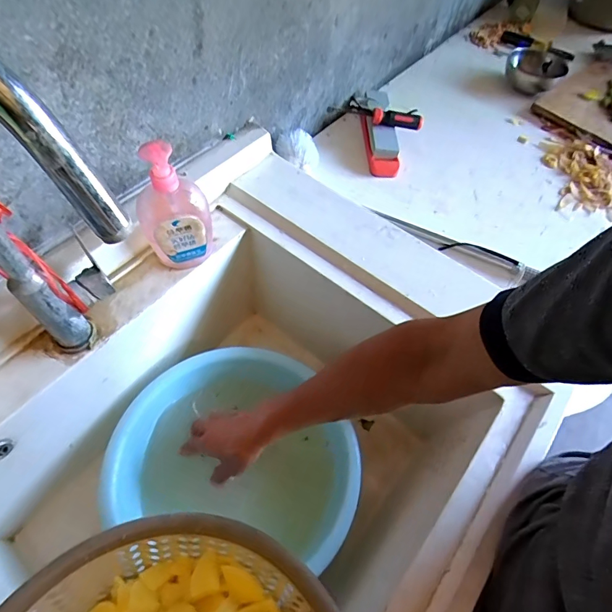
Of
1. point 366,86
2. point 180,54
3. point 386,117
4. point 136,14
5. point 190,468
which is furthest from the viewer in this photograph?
point 366,86

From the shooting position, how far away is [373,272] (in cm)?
59.6

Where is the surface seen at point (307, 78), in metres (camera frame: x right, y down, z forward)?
(0.003, -0.422, 0.759)

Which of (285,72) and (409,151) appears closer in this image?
(285,72)

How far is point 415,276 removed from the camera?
1.932ft

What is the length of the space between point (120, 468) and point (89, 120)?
44.3 centimetres

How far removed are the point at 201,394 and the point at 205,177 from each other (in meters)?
0.350

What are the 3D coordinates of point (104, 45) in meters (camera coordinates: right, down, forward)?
(-0.220, -0.285, 0.447)

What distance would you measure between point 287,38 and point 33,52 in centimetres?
39.5

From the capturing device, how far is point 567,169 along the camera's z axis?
0.868 metres

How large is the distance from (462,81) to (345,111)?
0.424 metres

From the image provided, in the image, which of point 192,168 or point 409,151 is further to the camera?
point 409,151

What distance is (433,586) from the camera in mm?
403

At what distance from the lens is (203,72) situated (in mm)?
569

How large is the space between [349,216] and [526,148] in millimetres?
508

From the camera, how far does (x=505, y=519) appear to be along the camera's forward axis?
41.8 centimetres

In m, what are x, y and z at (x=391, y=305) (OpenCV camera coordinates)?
(0.119, -0.001, 0.570)

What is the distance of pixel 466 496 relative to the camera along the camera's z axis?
45.1 cm

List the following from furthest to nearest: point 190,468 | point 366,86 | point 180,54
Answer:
point 366,86 > point 190,468 > point 180,54

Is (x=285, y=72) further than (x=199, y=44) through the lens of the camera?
Yes

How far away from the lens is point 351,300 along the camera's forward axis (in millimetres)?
593

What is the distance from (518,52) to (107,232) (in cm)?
117.0

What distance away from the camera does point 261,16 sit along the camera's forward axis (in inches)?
23.24
